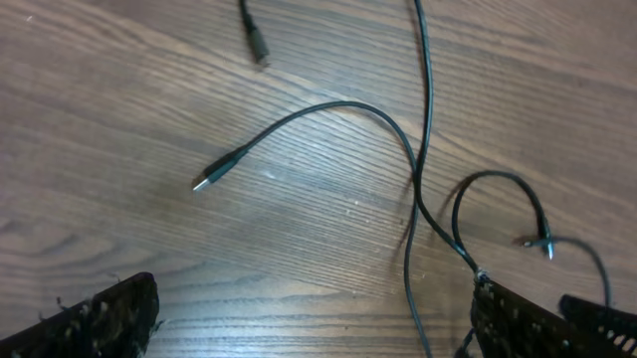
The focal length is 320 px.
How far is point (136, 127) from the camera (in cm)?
24.0
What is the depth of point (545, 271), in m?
0.335
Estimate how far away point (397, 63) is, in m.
0.283
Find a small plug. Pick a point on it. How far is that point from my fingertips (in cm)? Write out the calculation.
Where the fingertips would meet: pixel (316, 294), depth ≈ 9.5 cm
Small plug: pixel (226, 162), depth ≈ 24.5 cm
Forward = object depth − fingertip depth = 24.5 − 9.5 = 15.0 cm
Right of the fingertips ≈ -7.0 cm
Down from the fingertips ≈ -4.7 cm
Total distance = √(forward² + right² + down²) = √(15.0² + (-7.0)² + (-4.7)²) = 17.2 cm
